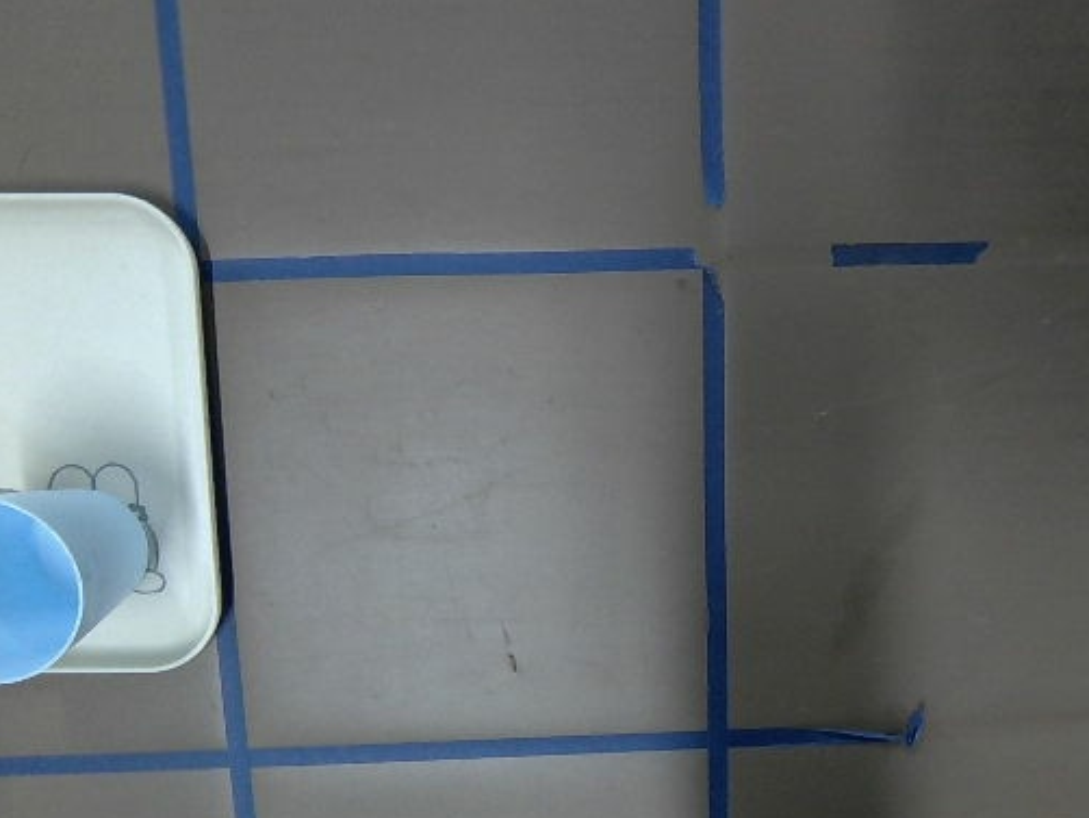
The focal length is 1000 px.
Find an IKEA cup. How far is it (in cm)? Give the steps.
Pixel: (31, 580)
Edges: (54, 491), (54, 665)
Span in pixels = 665 - 491 = 174 px
Physical span ≈ 7.3 cm
Distance = focal length · physical span / span in pixels = 1000 · 7.3 / 174 = 42.0 cm
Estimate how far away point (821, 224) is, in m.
0.469
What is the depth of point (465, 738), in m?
0.505
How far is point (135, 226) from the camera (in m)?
0.452
